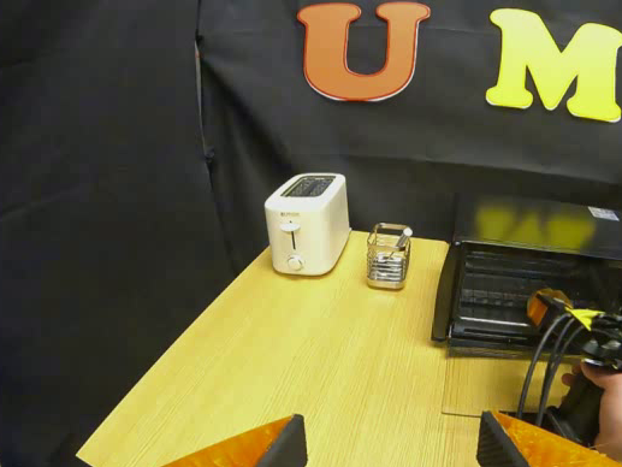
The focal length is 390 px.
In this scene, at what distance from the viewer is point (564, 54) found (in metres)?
0.623

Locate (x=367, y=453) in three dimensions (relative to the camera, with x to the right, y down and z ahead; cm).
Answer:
(4.7, 26.4, 34.5)

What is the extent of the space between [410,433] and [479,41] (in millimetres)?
842

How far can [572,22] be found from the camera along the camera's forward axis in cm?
58.2

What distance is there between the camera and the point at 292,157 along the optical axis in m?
0.918

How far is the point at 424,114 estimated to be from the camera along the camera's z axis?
79.6 cm

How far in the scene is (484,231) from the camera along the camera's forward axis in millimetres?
436

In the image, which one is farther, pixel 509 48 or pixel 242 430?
pixel 509 48

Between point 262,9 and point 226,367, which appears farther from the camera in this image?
point 262,9

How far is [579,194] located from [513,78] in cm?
34.0

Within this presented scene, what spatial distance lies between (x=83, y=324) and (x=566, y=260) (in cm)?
90.7

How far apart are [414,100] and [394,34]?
185 mm

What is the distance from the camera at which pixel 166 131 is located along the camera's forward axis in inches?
32.99

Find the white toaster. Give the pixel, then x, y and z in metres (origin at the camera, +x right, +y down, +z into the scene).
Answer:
(307, 223), at (-0.007, -0.019, 0.638)

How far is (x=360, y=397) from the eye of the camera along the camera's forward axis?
1.383ft

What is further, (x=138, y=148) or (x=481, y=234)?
(x=138, y=148)

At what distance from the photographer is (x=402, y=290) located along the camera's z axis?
0.625 meters

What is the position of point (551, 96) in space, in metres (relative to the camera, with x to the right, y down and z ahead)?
(0.502, -0.358, 0.674)

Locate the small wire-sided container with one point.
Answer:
(389, 255)
